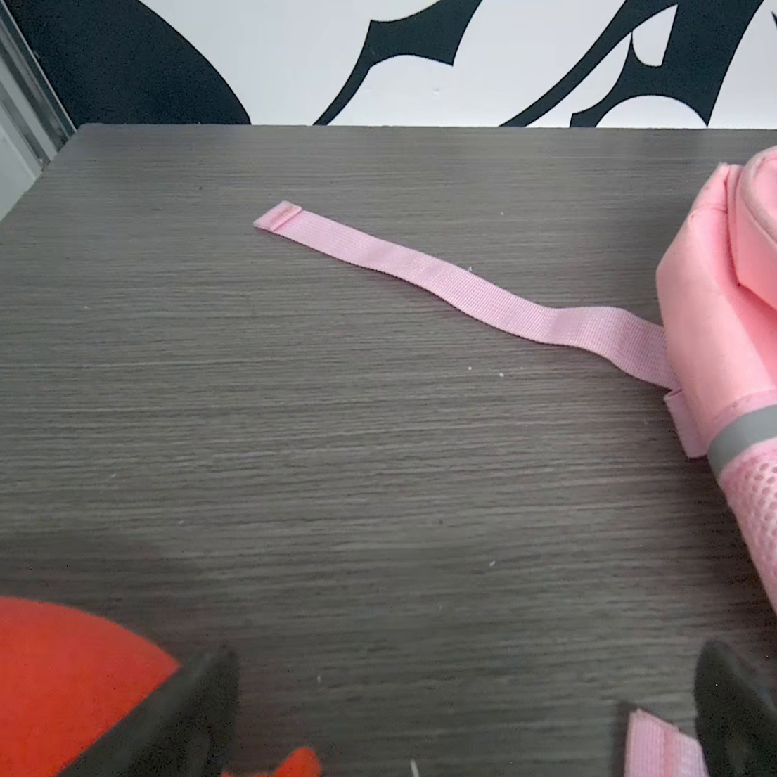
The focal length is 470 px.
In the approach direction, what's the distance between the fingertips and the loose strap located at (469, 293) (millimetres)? about 184 mm
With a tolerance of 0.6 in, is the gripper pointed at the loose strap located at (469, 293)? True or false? false
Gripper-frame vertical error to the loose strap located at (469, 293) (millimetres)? 26 mm up
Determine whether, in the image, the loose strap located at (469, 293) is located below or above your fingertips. above
